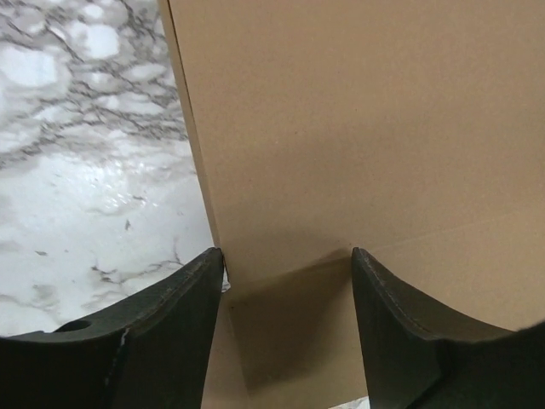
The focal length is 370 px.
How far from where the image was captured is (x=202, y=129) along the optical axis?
0.560 ft

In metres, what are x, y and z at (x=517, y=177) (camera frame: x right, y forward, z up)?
(0.120, 0.171, 0.013)

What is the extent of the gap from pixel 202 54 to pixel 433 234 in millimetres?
138

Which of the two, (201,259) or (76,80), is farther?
(76,80)

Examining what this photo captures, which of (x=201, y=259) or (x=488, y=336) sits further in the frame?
(x=201, y=259)

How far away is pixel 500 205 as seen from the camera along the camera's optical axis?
0.558ft

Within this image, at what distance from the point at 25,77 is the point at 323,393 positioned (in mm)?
250

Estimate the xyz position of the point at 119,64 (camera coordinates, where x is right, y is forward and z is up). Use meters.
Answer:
(-0.097, 0.244, 0.089)

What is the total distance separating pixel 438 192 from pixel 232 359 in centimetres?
12.2

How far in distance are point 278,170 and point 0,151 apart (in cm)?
18.5

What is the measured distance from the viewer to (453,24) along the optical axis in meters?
0.179

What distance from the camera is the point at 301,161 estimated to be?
0.564ft

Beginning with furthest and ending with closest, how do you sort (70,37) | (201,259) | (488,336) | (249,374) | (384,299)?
(70,37) → (249,374) → (201,259) → (384,299) → (488,336)

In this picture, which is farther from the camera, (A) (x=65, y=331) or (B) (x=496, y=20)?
(B) (x=496, y=20)

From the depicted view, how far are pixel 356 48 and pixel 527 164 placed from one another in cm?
10.2

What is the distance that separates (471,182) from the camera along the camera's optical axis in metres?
0.171

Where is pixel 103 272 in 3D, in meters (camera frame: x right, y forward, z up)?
(-0.112, 0.255, -0.045)

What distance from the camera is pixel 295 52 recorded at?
0.180 meters

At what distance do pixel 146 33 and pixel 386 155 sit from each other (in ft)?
0.574

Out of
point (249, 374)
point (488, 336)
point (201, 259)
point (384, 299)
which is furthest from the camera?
point (249, 374)

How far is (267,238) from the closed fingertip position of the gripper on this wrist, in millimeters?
21

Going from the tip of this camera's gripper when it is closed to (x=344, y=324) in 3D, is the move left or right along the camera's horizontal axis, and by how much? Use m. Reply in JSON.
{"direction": "right", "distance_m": 0.027}

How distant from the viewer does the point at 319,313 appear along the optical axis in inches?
6.50

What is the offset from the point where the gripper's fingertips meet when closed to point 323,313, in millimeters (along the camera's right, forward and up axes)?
(17, 16, -29)

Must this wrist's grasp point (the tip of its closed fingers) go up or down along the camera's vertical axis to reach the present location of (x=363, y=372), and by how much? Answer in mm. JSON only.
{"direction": "down", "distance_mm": 56}

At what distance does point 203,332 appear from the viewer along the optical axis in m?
0.119

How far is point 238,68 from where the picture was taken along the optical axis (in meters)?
0.177
